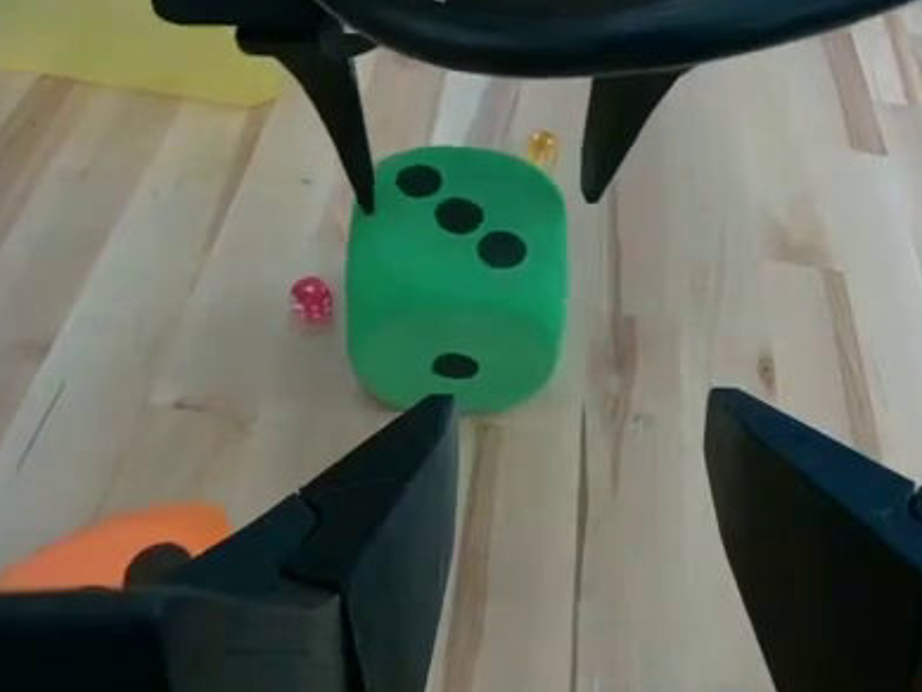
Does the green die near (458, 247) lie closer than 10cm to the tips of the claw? no
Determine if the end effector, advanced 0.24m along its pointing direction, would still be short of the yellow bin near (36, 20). yes
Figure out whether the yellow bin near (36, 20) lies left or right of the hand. left
